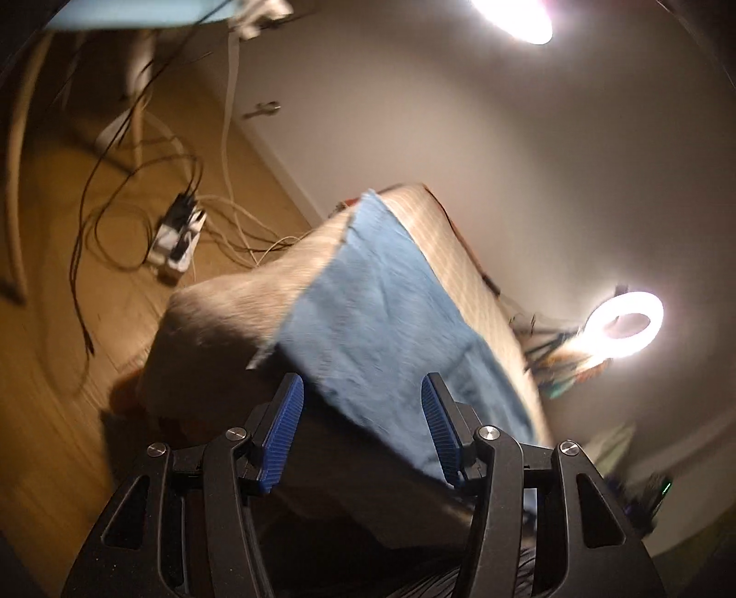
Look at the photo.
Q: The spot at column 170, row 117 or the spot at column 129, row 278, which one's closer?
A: the spot at column 129, row 278
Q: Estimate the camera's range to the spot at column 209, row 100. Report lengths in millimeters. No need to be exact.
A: approx. 653 millimetres
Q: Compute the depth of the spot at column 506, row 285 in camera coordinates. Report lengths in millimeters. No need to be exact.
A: approx. 669 millimetres
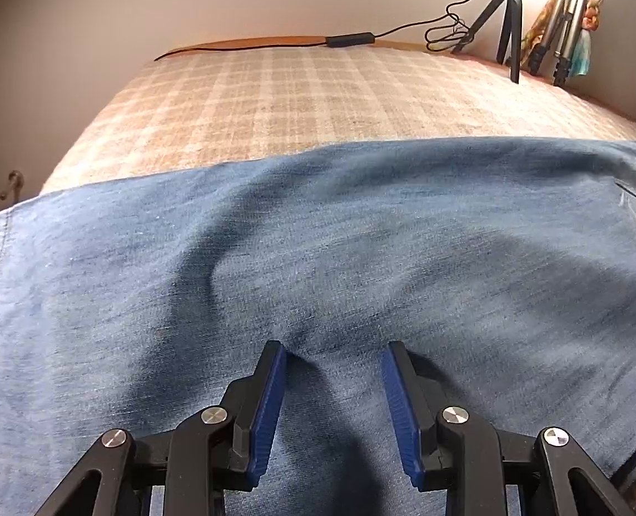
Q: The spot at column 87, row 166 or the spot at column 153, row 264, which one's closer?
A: the spot at column 153, row 264
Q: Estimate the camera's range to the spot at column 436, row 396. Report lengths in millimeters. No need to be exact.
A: approx. 81 millimetres
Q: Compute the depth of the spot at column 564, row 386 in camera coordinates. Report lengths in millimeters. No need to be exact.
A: approx. 103 millimetres
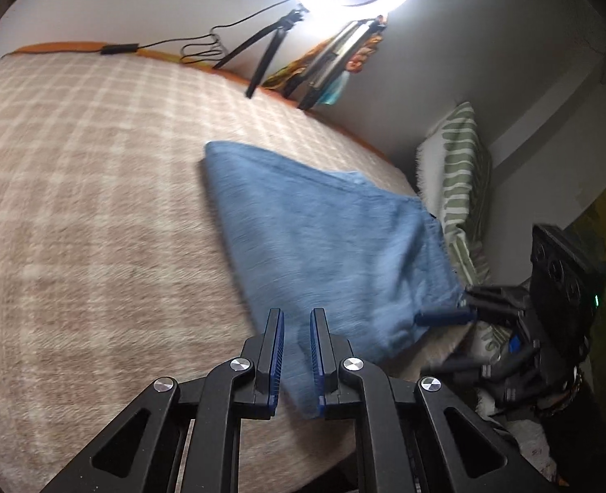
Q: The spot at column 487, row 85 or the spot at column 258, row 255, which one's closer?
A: the spot at column 258, row 255
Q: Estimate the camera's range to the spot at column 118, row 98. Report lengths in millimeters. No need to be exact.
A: approx. 194 millimetres
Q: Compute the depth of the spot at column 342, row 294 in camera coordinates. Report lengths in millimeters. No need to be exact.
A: approx. 206 millimetres
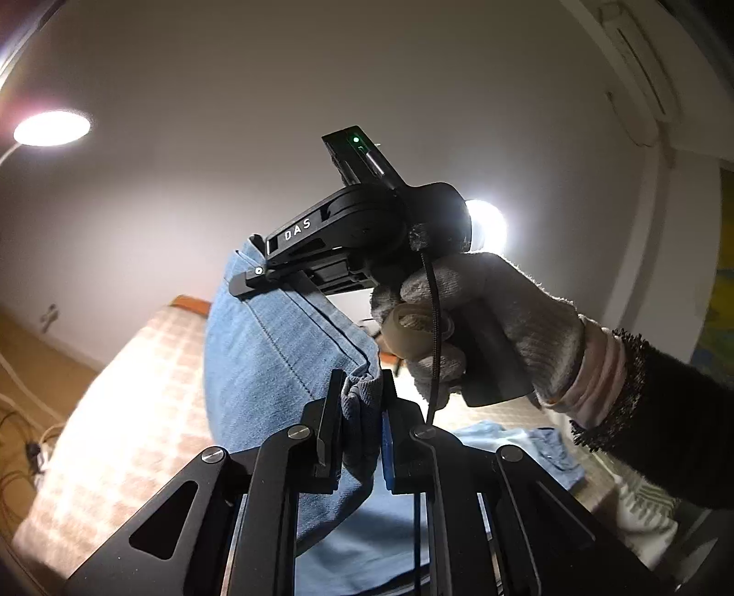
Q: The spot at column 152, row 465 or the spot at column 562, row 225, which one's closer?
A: the spot at column 152, row 465
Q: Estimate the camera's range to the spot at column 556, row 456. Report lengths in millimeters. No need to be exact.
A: approx. 469 millimetres
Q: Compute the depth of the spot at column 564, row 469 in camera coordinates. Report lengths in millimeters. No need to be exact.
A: approx. 443 millimetres
